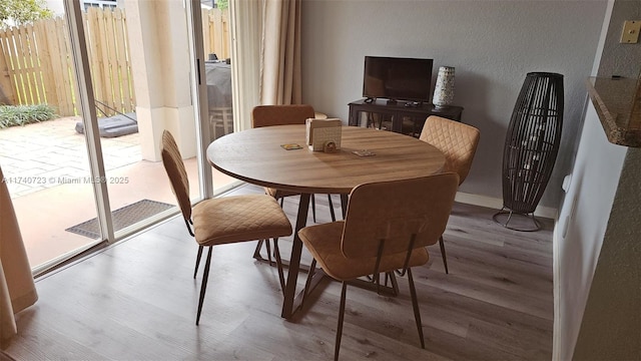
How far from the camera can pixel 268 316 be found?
202 cm

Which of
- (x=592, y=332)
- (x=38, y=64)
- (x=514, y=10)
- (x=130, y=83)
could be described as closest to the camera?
(x=592, y=332)

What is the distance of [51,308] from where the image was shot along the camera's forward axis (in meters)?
2.03

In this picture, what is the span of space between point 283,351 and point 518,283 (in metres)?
1.42

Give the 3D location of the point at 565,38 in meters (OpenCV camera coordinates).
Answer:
(1.76, -1.02, 2.95)

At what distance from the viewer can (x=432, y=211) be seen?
150cm

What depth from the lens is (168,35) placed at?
3.78 meters

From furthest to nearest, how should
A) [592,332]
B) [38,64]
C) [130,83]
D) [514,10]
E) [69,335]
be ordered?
[130,83] > [514,10] > [38,64] > [69,335] > [592,332]

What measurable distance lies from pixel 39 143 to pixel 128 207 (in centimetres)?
82

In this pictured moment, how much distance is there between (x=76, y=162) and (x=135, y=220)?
0.62 meters

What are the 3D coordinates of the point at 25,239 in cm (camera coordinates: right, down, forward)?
(-187, 37, 261)

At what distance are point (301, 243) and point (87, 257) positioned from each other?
56.7 inches

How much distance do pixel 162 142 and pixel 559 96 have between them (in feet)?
8.37

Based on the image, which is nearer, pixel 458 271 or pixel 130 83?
pixel 458 271

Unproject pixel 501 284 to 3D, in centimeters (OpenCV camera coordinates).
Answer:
(103, 59, 234)

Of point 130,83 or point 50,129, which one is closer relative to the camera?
point 50,129

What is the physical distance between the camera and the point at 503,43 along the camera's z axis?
3.14 meters

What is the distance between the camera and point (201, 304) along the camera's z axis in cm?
193

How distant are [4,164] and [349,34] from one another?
2.74m

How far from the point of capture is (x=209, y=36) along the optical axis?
3586 mm

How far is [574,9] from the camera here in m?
2.88

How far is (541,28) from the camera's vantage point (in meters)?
3.00

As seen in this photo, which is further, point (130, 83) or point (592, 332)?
point (130, 83)
